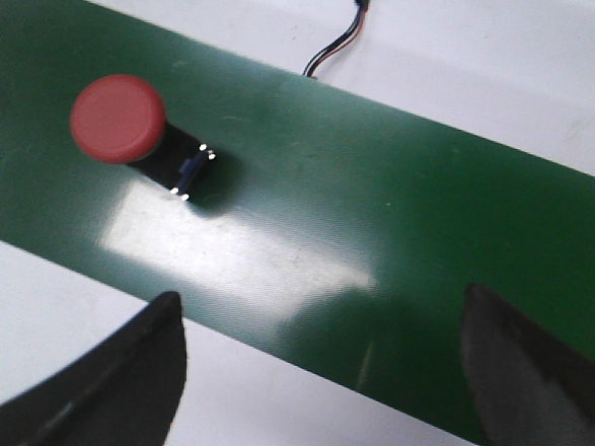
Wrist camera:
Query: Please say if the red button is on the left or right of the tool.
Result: The red button? left.
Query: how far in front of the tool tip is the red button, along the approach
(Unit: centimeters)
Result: Approx. 8.4 cm.
